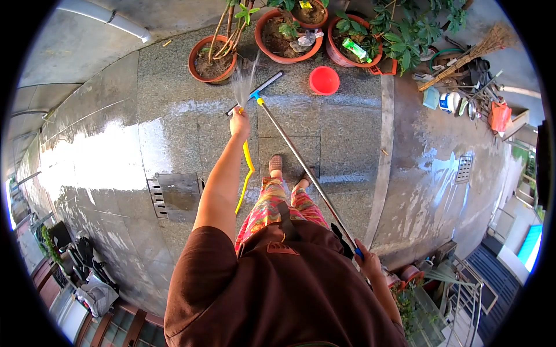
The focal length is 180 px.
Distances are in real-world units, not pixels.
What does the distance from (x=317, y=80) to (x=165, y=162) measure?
1.273 metres

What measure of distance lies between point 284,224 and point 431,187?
2.156 m

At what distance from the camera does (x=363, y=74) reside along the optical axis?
3.597 feet

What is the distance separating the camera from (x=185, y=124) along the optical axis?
1174mm

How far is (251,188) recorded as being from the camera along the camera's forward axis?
1351 millimetres

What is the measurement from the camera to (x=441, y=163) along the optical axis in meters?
1.475

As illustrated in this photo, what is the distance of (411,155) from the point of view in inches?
55.64

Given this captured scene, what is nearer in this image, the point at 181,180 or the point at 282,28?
the point at 282,28

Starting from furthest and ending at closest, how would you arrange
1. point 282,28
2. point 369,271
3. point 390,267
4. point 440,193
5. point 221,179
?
point 390,267
point 440,193
point 282,28
point 369,271
point 221,179

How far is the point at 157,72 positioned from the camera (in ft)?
3.380

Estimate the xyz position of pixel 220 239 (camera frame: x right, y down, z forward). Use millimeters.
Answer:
(-95, 123, 262)

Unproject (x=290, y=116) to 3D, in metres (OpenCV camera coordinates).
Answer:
(0.086, -0.333, 1.209)

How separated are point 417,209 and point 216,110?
7.738ft

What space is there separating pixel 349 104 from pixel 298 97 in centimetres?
38.5

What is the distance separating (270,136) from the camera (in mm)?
1256

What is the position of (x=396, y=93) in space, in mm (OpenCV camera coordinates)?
(1071, -646, 1265)

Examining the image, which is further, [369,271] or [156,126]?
[156,126]

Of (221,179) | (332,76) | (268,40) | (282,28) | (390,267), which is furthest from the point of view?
(390,267)

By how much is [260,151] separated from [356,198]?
2.914ft

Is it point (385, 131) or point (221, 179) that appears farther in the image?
point (385, 131)

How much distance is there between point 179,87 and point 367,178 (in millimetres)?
1661

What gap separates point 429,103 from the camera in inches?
49.86

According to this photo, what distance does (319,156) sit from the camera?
1.298 metres
